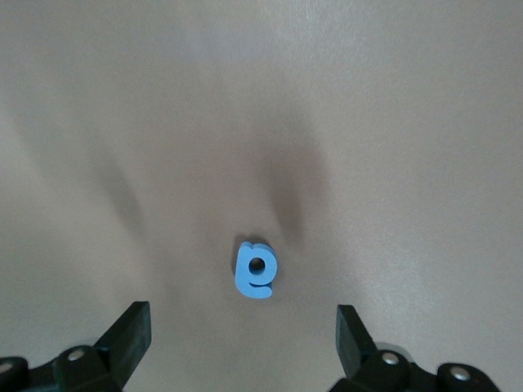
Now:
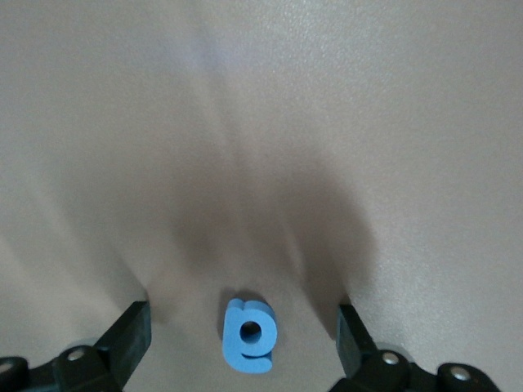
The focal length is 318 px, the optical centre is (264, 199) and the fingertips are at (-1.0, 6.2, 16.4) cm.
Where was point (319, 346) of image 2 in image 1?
[308, 281]
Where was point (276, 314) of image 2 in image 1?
[277, 255]
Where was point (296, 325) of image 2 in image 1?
[291, 264]
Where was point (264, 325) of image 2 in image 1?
[267, 261]
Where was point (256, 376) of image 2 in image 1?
[259, 301]
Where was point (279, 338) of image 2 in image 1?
[278, 272]
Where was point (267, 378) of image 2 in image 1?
[268, 304]
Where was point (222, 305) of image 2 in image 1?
[236, 246]
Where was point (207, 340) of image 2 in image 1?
[223, 273]
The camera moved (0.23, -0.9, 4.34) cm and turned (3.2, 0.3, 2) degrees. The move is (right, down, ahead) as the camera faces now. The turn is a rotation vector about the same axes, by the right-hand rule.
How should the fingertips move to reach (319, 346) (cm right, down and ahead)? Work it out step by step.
Match in image 1: (308, 281)
Lens distortion: small
Without the rotation = (308, 281) rotated by (-3.2, -0.3, -2) degrees = (310, 299)
Disparity in y = 299 - 346 = -47 px
Pixels from centre = 299 - 199 = 100 px
Depth = (focal length * move down - pixels from centre * move ahead) / disparity = (318 * (-0.9) - 100 * 4.34) / (-47) = (-286.2 - 434) / (-47) = -720.2 / (-47) = 15.3 cm
Right of the camera = (x - centre x) * depth / focal length = (319 - 264) * 15.3 / 318 = 2.6 cm
Down from the camera = (y - centre y) * depth / focal length = (346 - 199) * 15.3 / 318 = 7.1 cm
From the fingertips = (right, down, depth) - fingertips = (2.6, 7.1, 15.3) - (-1.0, 6.2, 16.4) = (3.6, 0.9, -1.1) cm
If I closed now, would that point be between the fingertips? maybe
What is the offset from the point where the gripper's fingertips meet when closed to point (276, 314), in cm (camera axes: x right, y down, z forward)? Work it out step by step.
Match in image 1: (277, 255)
Lens distortion: small
Without the rotation = (277, 255) rotated by (-3.2, -0.3, -2) degrees = (278, 273)
Disparity in y = 273 - 314 = -41 px
Pixels from centre = 273 - 199 = 74 px
Depth = (focal length * move down - pixels from centre * move ahead) / disparity = (318 * (-0.9) - 74 * 4.34) / (-41) = (-286.2 - 321.16) / (-41) = -607.36 / (-41) = 14.8 cm
Right of the camera = (x - centre x) * depth / focal length = (276 - 264) * 14.8 / 318 = 0.6 cm
Down from the camera = (y - centre y) * depth / focal length = (314 - 199) * 14.8 / 318 = 5.4 cm
From the fingertips = (right, down, depth) - fingertips = (0.6, 5.4, 14.8) - (-1.0, 6.2, 16.4) = (1.6, -0.8, -1.6) cm
If I closed now, would that point be between the fingertips? yes
